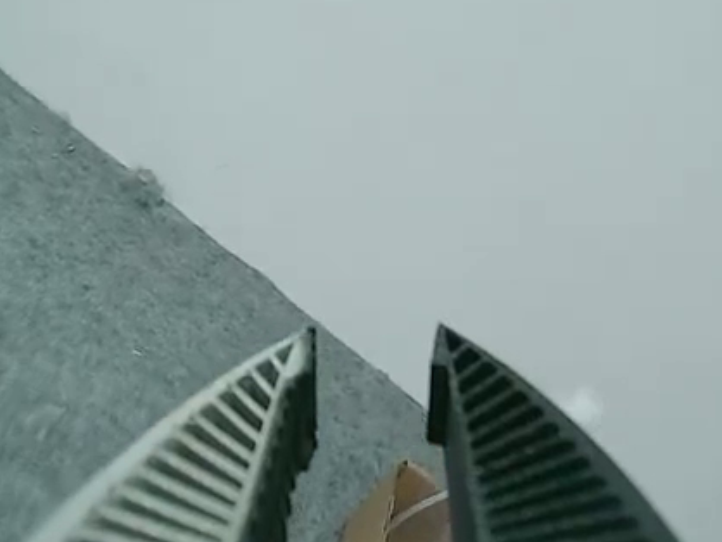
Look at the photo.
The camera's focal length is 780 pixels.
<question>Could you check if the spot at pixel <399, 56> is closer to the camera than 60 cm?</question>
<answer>Yes</answer>
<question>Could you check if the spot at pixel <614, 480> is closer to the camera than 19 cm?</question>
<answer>Yes</answer>
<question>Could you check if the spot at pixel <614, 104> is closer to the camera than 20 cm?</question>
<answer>No</answer>
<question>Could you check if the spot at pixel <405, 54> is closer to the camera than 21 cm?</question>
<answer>No</answer>
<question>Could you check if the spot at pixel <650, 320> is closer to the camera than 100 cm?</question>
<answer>Yes</answer>
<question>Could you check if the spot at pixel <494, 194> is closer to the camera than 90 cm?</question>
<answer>Yes</answer>
